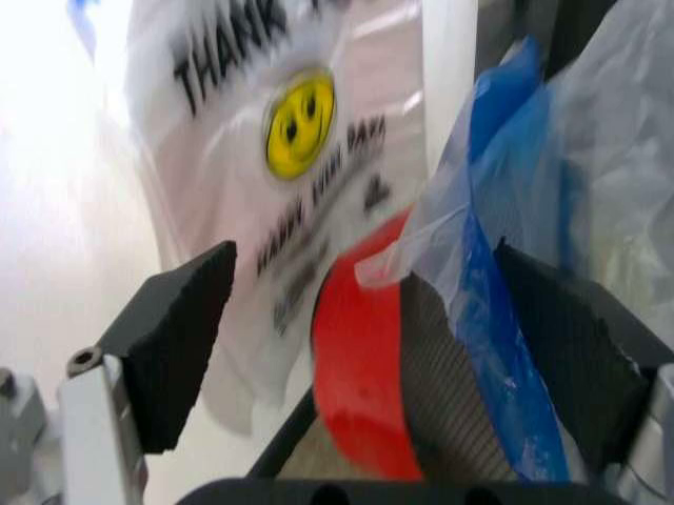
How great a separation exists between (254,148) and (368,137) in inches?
6.57

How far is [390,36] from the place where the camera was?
0.366 meters

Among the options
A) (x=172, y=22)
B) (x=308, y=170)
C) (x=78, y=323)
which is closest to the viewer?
(x=172, y=22)

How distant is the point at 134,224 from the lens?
0.950 ft

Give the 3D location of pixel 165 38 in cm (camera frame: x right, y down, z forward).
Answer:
(-10.7, -10.2, 21.6)

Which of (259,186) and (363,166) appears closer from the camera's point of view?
(259,186)

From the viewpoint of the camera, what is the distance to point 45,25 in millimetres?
219

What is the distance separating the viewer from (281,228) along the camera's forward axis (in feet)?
1.119

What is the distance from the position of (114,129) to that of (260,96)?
13.4 cm

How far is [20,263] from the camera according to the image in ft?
0.788

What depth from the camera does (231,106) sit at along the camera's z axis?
0.285m

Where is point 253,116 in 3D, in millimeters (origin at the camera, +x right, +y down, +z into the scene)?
(-72, -91, 303)

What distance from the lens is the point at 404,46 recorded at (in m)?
0.375

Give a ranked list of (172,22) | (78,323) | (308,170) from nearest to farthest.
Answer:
(172,22) → (78,323) → (308,170)

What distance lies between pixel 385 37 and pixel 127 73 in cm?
26.1

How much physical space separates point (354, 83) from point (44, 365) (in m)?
0.348

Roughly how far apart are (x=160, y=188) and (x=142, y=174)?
0.050 feet

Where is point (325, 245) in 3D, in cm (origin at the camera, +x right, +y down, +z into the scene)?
(-1.1, -0.7, 41.4)

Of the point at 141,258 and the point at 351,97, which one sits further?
the point at 351,97

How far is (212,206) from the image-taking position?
27.6cm

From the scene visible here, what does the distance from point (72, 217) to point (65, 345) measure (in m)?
0.081

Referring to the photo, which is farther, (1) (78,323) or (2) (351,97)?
(2) (351,97)

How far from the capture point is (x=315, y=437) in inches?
21.65
